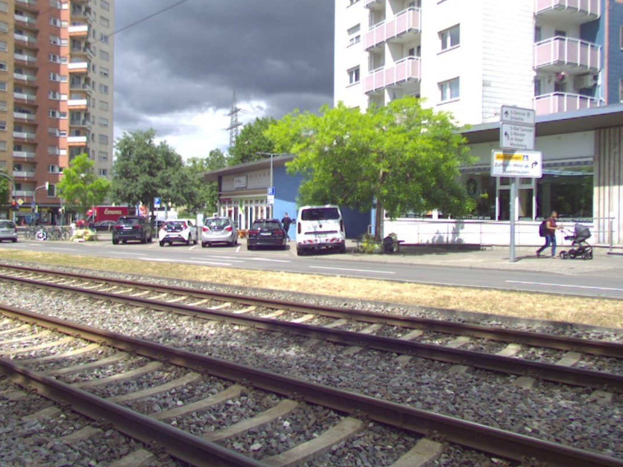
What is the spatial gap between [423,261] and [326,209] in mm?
5465

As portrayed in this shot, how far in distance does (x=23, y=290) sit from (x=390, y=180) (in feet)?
48.2

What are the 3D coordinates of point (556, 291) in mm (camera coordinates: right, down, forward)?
(4297, 990, 10728)

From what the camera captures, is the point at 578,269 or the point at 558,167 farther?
the point at 558,167

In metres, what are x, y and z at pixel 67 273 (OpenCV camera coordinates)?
(-6.57, 1.05, 14.90)

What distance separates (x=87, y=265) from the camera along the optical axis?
16.2 m

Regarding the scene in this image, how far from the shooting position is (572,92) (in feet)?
107

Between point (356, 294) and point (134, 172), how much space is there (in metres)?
39.7

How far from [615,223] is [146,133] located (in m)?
36.8

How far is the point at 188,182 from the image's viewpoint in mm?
48241

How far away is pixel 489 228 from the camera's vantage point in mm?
25965

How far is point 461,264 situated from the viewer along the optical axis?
719 inches

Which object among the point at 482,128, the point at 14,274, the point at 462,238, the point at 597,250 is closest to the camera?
the point at 14,274

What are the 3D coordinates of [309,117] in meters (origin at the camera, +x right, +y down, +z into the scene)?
(-0.12, -4.65, 23.41)

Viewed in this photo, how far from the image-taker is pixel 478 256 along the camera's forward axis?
66.5 feet

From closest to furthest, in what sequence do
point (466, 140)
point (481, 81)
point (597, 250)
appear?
point (597, 250) < point (466, 140) < point (481, 81)

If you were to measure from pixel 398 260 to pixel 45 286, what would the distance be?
1151 cm

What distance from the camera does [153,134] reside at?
49029 mm

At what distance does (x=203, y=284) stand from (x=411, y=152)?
10.8 meters

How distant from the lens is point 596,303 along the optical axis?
367 inches

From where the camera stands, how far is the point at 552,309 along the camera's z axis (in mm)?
8691

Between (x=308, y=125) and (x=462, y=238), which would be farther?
(x=462, y=238)
